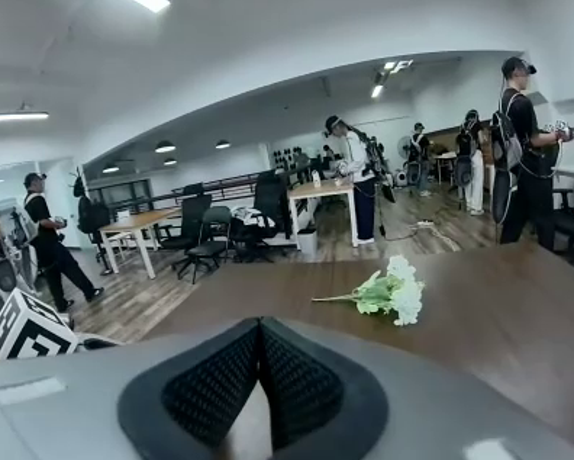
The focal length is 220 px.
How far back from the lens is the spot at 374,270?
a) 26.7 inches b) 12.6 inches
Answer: a) 26.7 inches
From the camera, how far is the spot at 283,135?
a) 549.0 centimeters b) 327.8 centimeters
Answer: a) 549.0 centimeters
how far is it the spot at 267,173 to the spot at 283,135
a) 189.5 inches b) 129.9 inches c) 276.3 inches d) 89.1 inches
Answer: b) 129.9 inches
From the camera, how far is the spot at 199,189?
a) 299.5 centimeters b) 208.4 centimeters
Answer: a) 299.5 centimeters
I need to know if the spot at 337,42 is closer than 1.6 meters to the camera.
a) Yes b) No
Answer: b) No
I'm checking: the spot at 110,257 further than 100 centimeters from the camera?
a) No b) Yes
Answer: b) Yes
